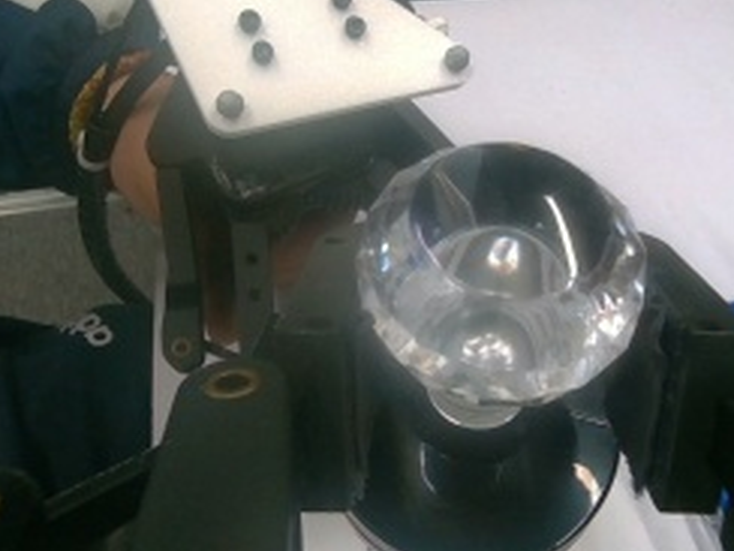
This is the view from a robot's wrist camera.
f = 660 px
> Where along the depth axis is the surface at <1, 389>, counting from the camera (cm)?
31.6
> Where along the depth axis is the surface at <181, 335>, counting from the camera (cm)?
18.3
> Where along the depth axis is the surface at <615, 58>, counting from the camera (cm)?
42.7
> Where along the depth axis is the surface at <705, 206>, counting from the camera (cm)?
33.4
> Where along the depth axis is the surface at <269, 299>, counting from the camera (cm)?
18.6
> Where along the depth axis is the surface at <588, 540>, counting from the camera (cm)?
22.8
